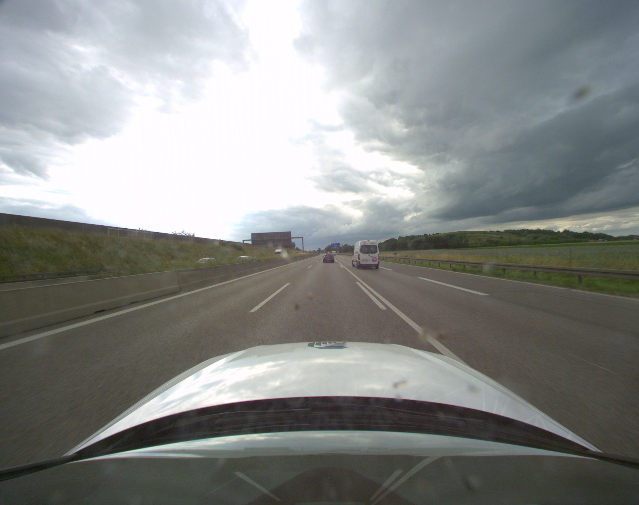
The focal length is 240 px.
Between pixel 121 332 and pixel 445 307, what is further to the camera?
pixel 445 307

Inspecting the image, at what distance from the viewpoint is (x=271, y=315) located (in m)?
5.94

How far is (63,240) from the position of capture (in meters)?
32.2

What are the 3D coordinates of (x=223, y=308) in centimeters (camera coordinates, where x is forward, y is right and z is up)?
(684, -288, -162)

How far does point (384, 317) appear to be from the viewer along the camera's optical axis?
5.53 m

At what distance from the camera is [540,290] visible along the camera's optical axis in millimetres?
8573

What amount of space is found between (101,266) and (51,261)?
15.6 ft

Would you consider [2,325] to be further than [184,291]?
No

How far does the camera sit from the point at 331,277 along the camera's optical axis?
14.7 m

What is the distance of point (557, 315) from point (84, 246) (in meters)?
48.2

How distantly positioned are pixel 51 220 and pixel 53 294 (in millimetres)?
42585

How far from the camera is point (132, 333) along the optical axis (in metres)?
4.78

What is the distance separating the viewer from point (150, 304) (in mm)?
7609

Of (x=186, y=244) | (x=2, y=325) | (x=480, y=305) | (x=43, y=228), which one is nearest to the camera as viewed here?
(x=2, y=325)

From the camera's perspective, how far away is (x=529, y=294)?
7.89 m

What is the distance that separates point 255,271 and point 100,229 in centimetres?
3820

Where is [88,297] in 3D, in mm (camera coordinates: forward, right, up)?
(6403, -6299, -1231)

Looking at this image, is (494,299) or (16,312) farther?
(494,299)

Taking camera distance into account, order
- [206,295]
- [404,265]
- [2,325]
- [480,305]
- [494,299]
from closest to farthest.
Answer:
[2,325] < [480,305] < [494,299] < [206,295] < [404,265]

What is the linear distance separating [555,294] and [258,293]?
10.3 m

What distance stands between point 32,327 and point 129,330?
217 cm

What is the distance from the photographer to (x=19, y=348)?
410cm

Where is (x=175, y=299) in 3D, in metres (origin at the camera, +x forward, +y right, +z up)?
(8.33, -5.18, -1.68)
